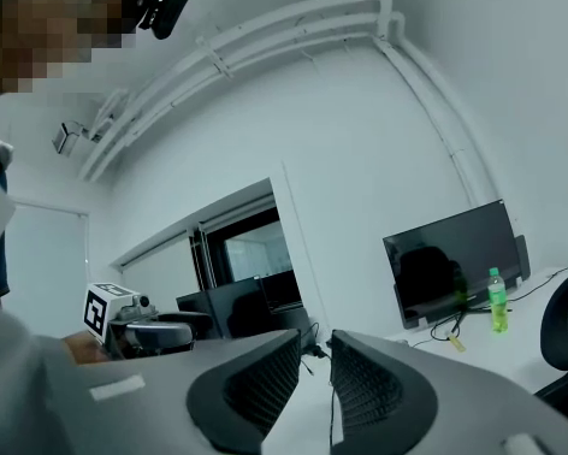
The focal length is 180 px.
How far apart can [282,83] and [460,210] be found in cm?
153.4

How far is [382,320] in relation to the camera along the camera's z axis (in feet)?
2.562

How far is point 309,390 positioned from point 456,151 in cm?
137.7

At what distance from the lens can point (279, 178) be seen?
110.6 centimetres

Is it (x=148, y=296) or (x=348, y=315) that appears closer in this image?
(x=348, y=315)

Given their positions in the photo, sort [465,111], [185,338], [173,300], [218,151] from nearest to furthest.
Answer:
[185,338] → [465,111] → [218,151] → [173,300]

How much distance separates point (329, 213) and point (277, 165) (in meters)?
0.451

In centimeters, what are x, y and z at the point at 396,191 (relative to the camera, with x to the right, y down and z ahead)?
(60.3, -20.8, 87.2)

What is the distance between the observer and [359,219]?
3.007 feet

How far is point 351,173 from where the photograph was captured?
3.187 feet

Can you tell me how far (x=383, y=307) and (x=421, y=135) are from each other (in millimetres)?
1054

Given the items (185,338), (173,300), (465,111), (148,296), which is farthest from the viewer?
(148,296)

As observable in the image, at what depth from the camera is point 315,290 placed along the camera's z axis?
91.9 cm

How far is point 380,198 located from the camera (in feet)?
2.937

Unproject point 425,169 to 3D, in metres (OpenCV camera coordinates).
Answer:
(0.786, -0.358, 0.834)

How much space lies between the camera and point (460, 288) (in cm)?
50.3

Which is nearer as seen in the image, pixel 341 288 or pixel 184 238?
pixel 341 288

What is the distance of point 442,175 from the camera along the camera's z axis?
795mm

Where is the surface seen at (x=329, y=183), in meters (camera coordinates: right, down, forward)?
(0.251, -0.254, 1.006)

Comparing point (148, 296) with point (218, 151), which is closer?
point (218, 151)

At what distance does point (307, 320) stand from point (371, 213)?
65.2 centimetres

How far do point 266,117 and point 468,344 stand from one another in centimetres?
167.8

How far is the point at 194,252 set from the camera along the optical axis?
4.887ft
